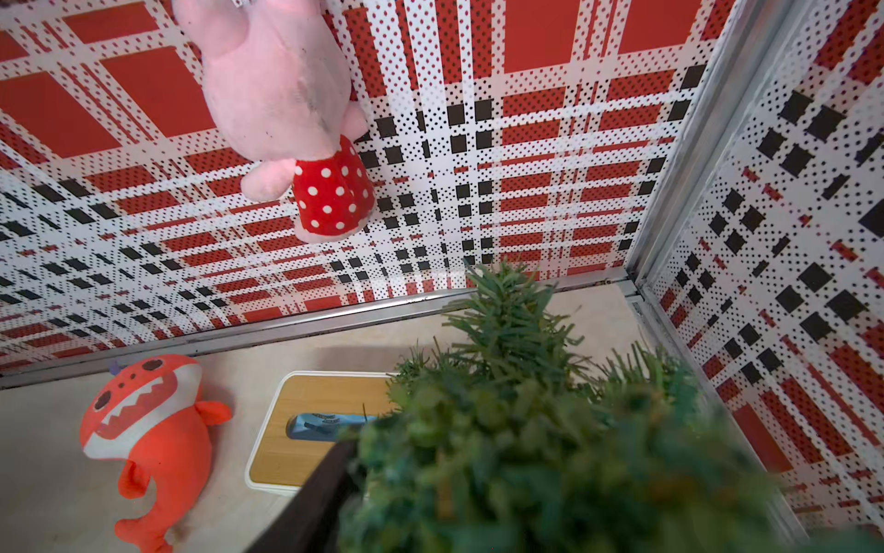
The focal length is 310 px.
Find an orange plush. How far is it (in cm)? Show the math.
Pixel: (145, 421)
Edge pixels: (85, 414), (208, 477)
Apparent span = √((208 - 85)² + (477 - 414)²) = 138 px
True span ≈ 16.6 cm
Distance = focal length × true span / apparent span = 310 × 16.6 / 138 = 37.3 cm
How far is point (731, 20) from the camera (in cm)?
29.6
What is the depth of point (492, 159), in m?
0.395
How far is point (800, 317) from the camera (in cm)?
31.0
